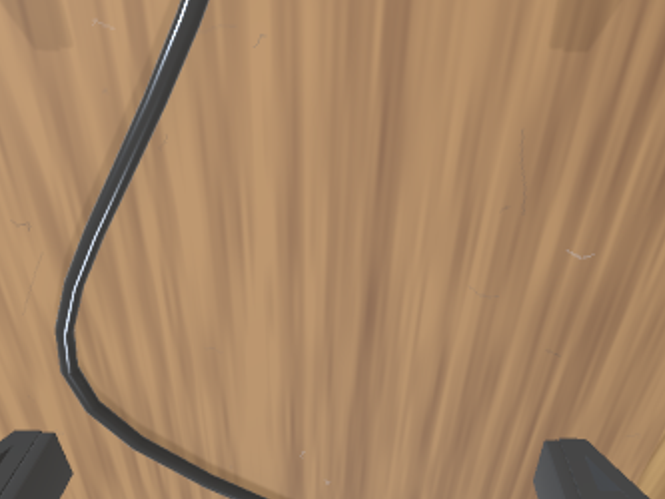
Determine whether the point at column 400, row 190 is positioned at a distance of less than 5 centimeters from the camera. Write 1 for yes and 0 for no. 0
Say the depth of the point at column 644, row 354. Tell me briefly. From the viewpoint of this photo, the point at column 644, row 354 is 12.8 centimeters away.
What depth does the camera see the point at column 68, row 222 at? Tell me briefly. The camera is separated from the point at column 68, row 222 by 11.8 centimeters.
